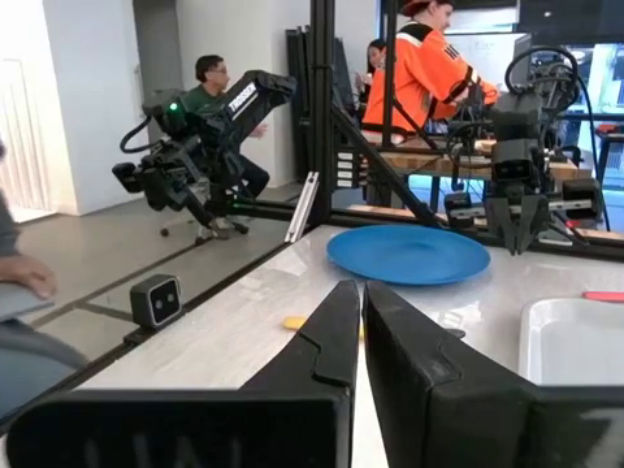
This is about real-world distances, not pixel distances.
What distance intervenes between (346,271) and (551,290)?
0.277m

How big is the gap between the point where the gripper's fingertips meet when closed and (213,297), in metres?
0.465

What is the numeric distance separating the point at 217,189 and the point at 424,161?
3.616 ft

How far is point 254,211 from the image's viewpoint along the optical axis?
36.05 inches

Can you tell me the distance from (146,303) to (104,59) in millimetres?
3965

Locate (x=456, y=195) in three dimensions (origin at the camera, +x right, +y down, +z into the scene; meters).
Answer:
(0.205, -0.054, 0.592)

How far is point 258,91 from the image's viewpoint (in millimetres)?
891

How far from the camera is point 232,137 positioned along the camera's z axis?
889 mm

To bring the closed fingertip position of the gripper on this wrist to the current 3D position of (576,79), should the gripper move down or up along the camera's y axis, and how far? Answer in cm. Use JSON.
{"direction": "up", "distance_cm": 20.9}

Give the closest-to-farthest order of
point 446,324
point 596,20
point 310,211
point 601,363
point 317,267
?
point 601,363
point 446,324
point 317,267
point 310,211
point 596,20

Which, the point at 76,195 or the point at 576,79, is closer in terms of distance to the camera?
the point at 576,79

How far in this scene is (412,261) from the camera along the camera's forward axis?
0.644m

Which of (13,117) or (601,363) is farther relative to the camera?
(13,117)

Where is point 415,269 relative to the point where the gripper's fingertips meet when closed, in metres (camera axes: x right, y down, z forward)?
(0.136, 0.033, 0.502)

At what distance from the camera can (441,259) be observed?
0.646 metres

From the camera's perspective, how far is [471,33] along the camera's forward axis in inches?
150.11

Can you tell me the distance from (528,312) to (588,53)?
4.159 m

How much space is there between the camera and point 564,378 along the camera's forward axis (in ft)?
1.234

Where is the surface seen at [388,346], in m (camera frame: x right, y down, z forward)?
(0.015, 0.021, 0.080)

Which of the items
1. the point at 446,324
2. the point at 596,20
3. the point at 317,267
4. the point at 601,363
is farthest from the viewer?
the point at 596,20

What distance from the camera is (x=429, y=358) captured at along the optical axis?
0.067 m

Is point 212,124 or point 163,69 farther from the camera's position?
point 163,69

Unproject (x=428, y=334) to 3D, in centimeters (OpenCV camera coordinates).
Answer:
(2.1, 1.8, 7.5)

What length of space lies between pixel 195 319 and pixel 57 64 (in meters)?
3.816

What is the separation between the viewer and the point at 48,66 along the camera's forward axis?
135.55 inches

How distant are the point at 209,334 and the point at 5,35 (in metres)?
4.177

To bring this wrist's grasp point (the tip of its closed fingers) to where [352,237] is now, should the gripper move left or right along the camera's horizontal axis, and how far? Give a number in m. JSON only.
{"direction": "right", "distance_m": 0.055}
